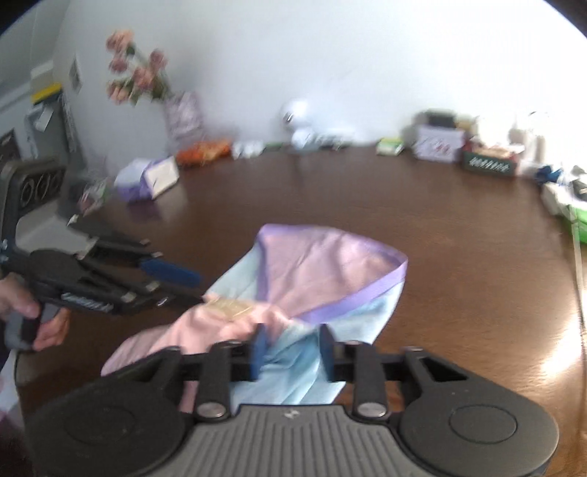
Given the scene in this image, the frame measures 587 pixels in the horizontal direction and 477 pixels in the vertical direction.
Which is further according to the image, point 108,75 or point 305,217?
point 108,75

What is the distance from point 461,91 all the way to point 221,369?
63.7 cm

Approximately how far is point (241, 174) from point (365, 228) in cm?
36.3

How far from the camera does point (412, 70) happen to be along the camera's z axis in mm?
439

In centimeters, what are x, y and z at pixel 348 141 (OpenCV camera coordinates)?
(13.3, -30.4, 61.7)

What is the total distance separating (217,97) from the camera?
2.557ft

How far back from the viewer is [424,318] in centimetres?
19.0

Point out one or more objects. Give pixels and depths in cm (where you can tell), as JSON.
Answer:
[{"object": "garment", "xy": [323, 272]}, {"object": "label", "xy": [229, 306]}, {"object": "purple pack", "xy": [147, 178], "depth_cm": 53.7}]

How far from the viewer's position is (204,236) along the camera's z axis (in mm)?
359

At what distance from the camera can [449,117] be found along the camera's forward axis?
0.41 meters

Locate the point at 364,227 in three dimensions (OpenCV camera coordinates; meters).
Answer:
(0.081, -0.043, 0.303)

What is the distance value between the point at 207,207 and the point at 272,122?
0.45 meters

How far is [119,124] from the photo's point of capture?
1.28 meters

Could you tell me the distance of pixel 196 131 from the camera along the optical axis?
0.85 meters

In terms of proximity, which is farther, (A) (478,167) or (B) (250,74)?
(B) (250,74)

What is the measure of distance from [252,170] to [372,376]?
56.4cm

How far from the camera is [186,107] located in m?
0.79

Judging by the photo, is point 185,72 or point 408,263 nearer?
point 408,263
